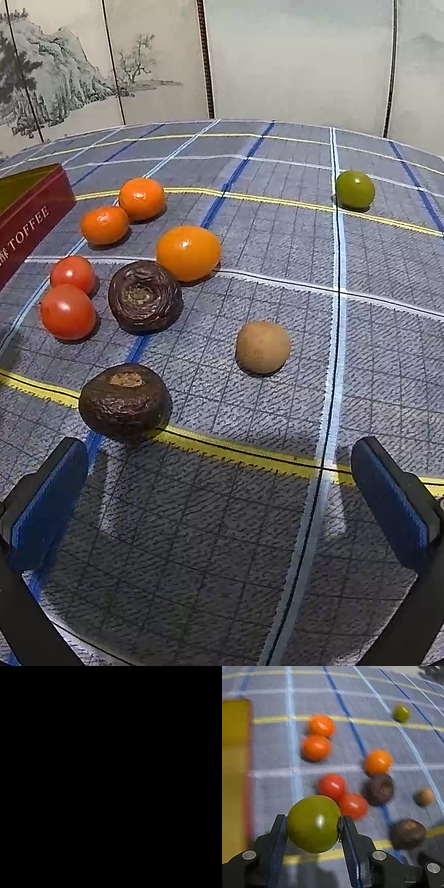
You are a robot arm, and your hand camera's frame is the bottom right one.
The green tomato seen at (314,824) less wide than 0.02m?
No.
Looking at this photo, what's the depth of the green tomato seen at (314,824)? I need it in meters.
Around 0.104m.
